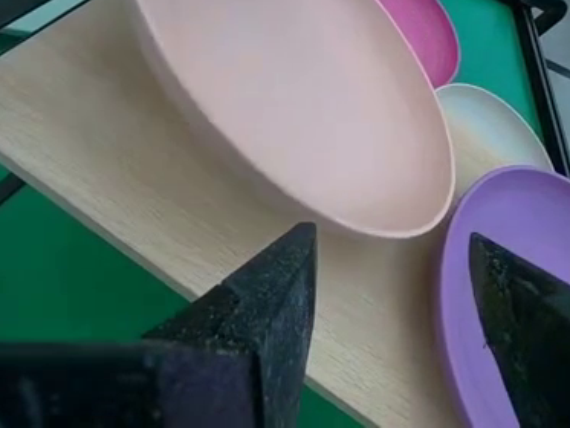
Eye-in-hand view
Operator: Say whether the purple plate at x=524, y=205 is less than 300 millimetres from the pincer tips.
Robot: yes
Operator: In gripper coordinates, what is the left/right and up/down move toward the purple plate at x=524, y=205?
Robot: right by 106 millimetres, down by 81 millimetres
